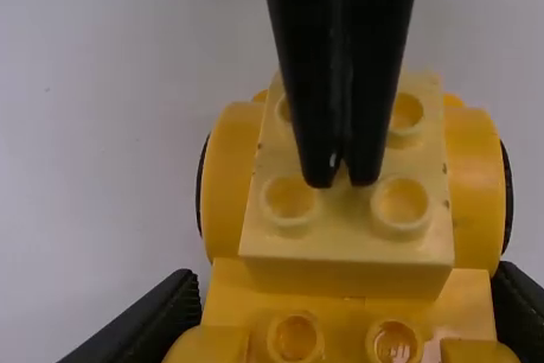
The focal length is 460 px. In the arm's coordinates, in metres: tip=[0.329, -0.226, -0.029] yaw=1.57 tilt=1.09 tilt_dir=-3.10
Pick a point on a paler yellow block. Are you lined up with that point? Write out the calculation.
Paler yellow block: pixel (347, 233)
Where the gripper would land if lowered vertically: (342, 292)
Error right in the image ≈ 0.003 m
Error up in the image ≈ -0.001 m
Image right, in the arm's axes = (cos(yaw), sin(yaw)) = (cos(1.57), sin(1.57)) = (0.001, 1.000)
Image up, in the arm's axes = (-sin(yaw), cos(yaw)) = (-1.000, 0.001)
Move = error right × image right + error up × image up = 0.003 × (0.001, 1.000) + (-0.001) × (-1.000, 0.001) = (0.001, 0.003) m
New position = tip + move = (0.329, -0.226) + (0.001, 0.003) = (0.330, -0.223) m
Length of the move = √(0.001² + 0.003²) = 0.003 m
Lined up (within 0.02 m)? 0.003 < 0.02, so yes
